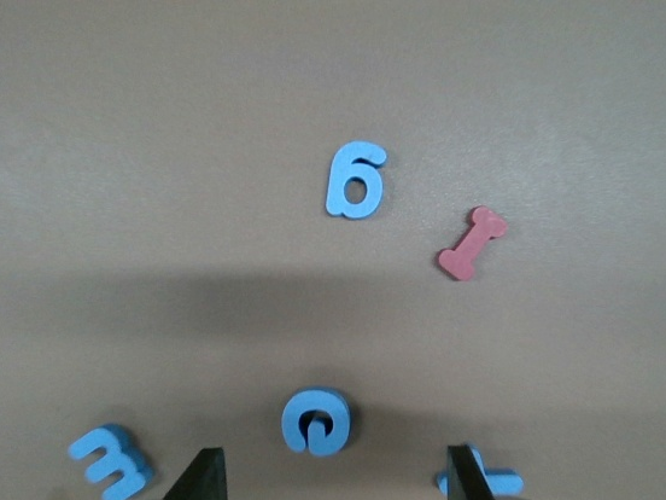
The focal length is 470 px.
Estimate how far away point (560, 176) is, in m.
0.21
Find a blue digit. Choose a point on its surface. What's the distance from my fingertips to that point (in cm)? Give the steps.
Where the fingertips would meet: pixel (336, 461), depth ≈ 16.4 cm
Blue digit: pixel (357, 162), depth ≈ 20.8 cm
Forward = object depth - fingertip depth = 20.8 - 16.4 = 4.4 cm
Right of the fingertips ≈ 0.7 cm
Down from the fingertips ≈ -11.7 cm
Straight-line distance = √(forward² + right² + down²) = √(4.4² + 0.7² + (-11.7)²) = 12.5 cm
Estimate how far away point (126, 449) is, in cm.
22.4
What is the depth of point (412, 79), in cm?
20.5
